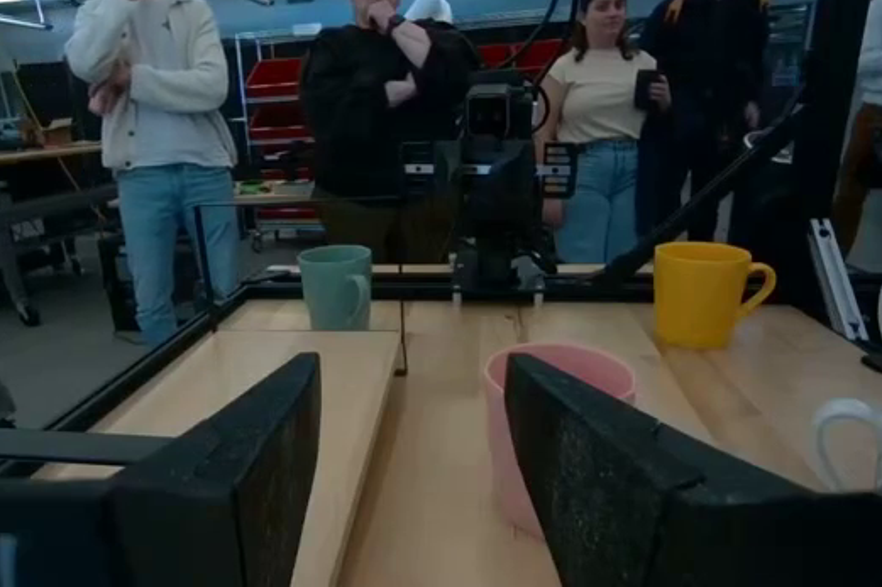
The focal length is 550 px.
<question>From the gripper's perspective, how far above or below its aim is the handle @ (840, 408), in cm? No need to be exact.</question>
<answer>Down 10 cm</answer>
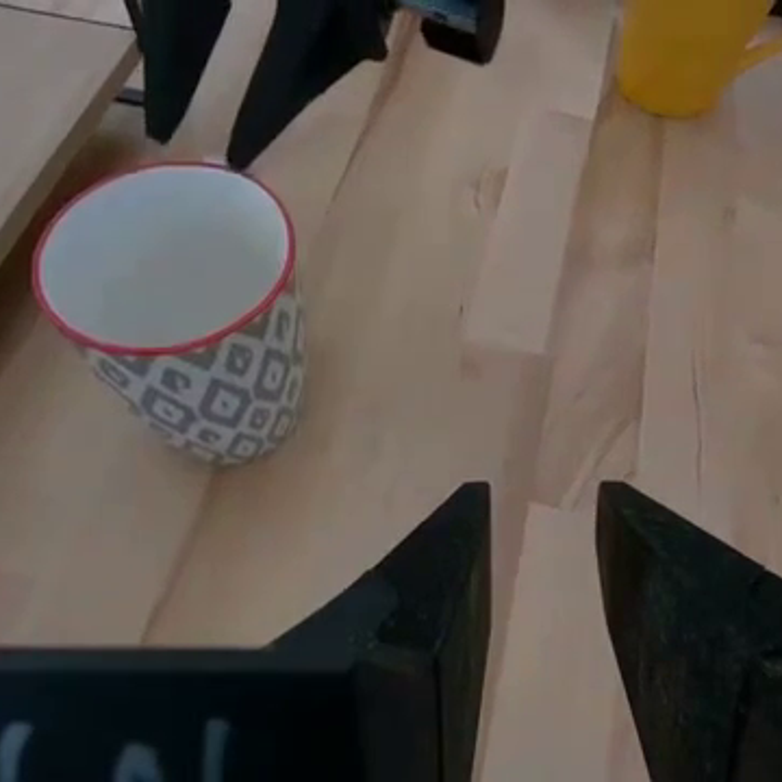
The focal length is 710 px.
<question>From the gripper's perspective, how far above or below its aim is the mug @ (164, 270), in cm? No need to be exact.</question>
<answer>Up 1 cm</answer>
